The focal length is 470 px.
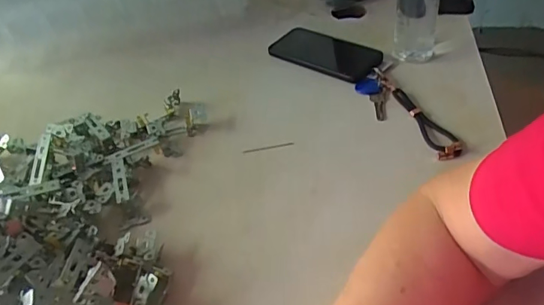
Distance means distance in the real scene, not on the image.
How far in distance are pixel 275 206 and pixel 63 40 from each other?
0.446 metres

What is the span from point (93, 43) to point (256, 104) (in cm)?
31.0

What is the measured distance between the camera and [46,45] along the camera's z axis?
0.716 metres

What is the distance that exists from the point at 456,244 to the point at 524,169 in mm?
88

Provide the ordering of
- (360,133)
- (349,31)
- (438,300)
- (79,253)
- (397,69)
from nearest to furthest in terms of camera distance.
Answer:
(438,300) < (79,253) < (360,133) < (397,69) < (349,31)

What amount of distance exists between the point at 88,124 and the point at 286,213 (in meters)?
0.290

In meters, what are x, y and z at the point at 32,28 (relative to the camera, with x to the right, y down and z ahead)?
(-0.341, -0.178, 0.689)

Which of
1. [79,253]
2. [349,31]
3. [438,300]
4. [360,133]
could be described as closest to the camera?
[438,300]

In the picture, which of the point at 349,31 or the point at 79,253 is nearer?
the point at 79,253

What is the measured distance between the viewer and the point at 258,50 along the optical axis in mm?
728

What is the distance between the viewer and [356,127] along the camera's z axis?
1.924 feet

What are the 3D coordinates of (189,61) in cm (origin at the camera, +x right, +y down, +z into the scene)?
(-13.7, -15.2, 79.2)

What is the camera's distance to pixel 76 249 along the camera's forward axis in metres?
0.440

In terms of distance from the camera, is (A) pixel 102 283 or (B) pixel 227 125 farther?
(B) pixel 227 125

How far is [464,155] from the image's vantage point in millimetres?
526

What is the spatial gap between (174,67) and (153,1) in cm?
12.0

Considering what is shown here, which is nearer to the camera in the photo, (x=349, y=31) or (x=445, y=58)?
(x=445, y=58)

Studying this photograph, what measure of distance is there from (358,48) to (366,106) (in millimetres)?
123

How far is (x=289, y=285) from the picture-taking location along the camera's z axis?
0.426m

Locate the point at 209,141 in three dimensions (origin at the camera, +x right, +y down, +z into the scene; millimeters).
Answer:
(-77, -14, 593)

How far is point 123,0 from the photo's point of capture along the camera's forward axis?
0.709 meters

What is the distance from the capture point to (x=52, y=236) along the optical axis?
1.513 ft

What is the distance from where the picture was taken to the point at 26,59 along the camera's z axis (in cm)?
73.3
